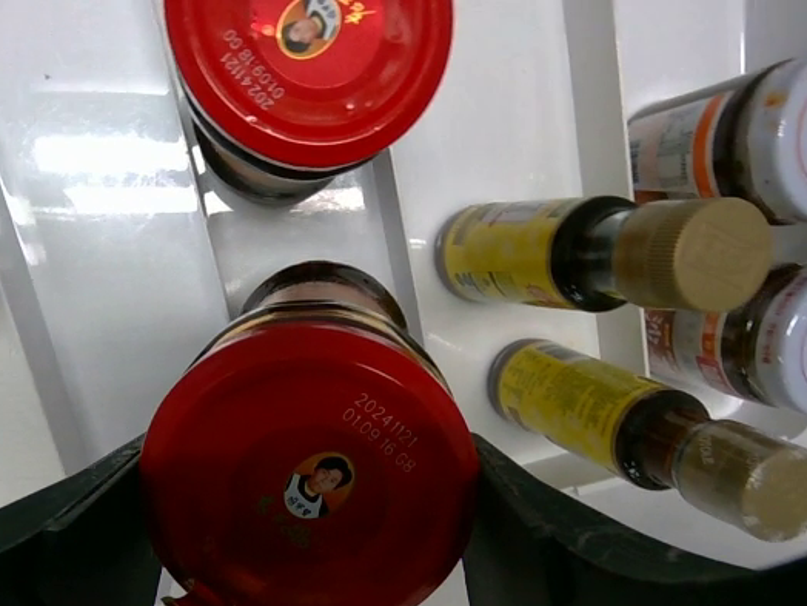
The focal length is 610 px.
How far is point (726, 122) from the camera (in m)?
0.227
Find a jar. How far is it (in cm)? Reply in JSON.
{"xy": [753, 138], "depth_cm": 21.5}
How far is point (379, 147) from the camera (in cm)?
14.4
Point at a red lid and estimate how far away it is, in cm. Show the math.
Location: (314, 84)
Edges: (187, 84), (438, 84)
Size in the image = 438 - 187 = 251 px
True size ≈ 5.8 cm
Distance from the camera = focal length * true size / size in the image = 610 * 5.8 / 251 = 14.1 cm
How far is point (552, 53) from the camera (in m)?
0.278
